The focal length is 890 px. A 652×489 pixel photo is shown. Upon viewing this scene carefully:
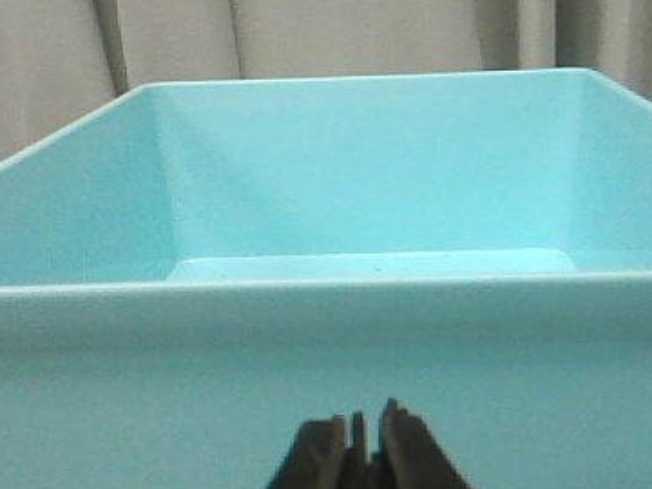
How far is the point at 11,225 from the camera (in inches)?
11.83

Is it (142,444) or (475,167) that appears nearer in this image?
(142,444)

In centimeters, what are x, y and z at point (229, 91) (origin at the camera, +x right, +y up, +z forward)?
(-5.1, 8.1, 47.6)

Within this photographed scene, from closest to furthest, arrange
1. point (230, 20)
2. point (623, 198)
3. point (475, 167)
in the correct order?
1. point (623, 198)
2. point (475, 167)
3. point (230, 20)

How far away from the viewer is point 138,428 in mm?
196

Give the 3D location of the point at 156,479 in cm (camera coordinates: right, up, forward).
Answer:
(-3.8, -5.3, 20.1)

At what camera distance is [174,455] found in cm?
19.8

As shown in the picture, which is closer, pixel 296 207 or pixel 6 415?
pixel 6 415

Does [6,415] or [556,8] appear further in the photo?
[556,8]

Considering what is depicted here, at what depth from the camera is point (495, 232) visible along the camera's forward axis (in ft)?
1.606

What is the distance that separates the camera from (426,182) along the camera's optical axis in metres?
0.484

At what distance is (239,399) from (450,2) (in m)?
0.504

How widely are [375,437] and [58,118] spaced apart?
0.543 m

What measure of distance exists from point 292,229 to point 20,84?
0.285m

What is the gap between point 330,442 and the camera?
0.111 m

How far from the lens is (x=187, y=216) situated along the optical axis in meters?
0.497

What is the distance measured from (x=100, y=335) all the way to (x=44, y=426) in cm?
2.7

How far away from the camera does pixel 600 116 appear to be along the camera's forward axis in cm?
42.2

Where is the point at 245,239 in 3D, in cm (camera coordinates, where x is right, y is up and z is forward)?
(-4.5, 0.2, 50.1)

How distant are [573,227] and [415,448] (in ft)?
1.242

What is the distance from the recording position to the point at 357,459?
0.379 feet

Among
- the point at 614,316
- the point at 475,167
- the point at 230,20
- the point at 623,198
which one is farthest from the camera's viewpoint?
the point at 230,20

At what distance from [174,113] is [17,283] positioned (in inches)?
7.89
